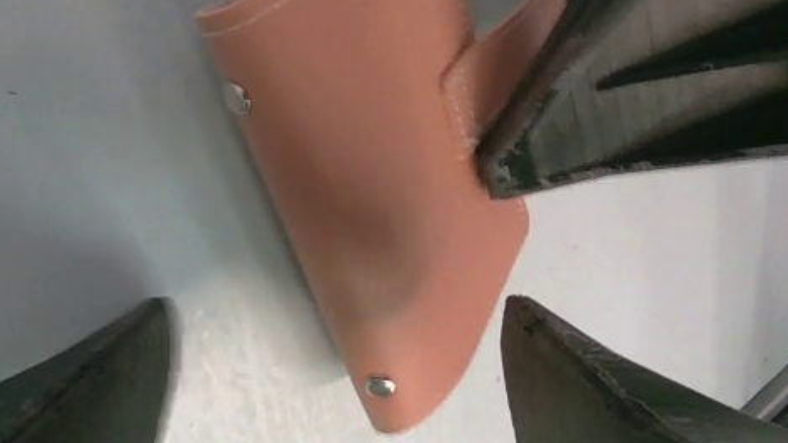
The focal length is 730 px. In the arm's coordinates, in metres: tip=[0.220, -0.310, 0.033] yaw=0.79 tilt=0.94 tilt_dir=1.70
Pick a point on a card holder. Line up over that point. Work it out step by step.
Card holder: at (369, 90)
Where the gripper would land: (265, 290)
Error right in the image ≈ 0.011 m
Error up in the image ≈ 0.046 m
Image right, in the arm's axes = (cos(yaw), sin(yaw)) = (cos(0.79), sin(0.79)) = (0.704, 0.710)
Image up, in the arm's axes = (-sin(yaw), cos(yaw)) = (-0.710, 0.704)
Move = error right × image right + error up × image up = 0.011 × (0.704, 0.710) + 0.046 × (-0.710, 0.704) = (-0.025, 0.040) m
Goal = tip + move = (0.220, -0.310) + (-0.025, 0.040) = (0.195, -0.270) m
Distance to move = √((-0.025)² + 0.040²) = 0.047 m
Lined up to begin with (within 0.02 m)? 0.047 ≥ 0.02, so no
